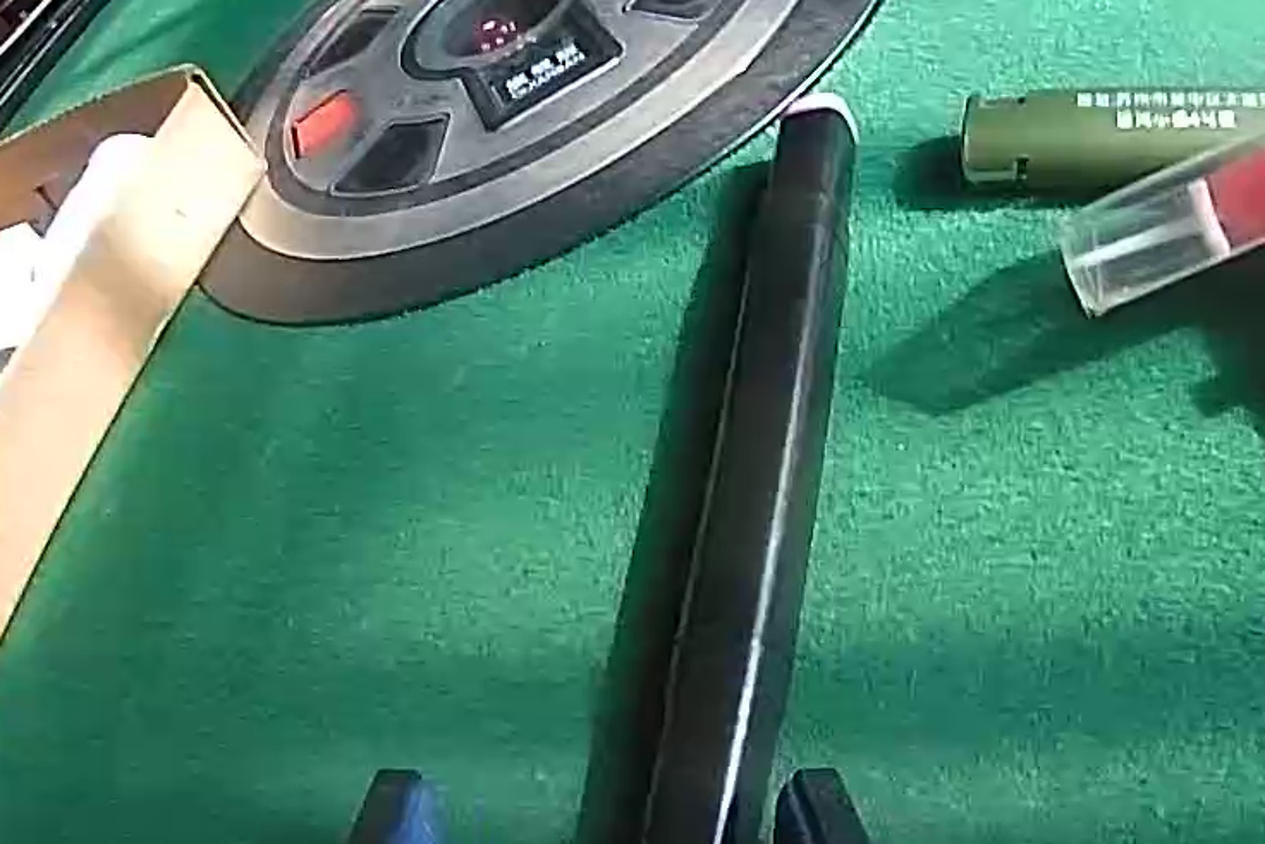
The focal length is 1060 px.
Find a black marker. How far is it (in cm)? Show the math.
Position in the image: (753, 483)
Edge pixels: (704, 500), (813, 521)
Size in the image = √((813 − 704)² + (521 − 500)²) = 111 px
Real size ≈ 1.6 cm
Distance from the camera = focal length × real size ÷ size in the image = 1060 × 1.6 ÷ 111 = 15.3 cm
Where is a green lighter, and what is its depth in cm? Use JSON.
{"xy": [1130, 129], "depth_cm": 15.4}
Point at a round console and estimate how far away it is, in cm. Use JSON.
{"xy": [543, 36], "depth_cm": 26.6}
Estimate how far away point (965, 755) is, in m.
0.130
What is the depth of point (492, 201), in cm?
23.4
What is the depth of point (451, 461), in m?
0.197
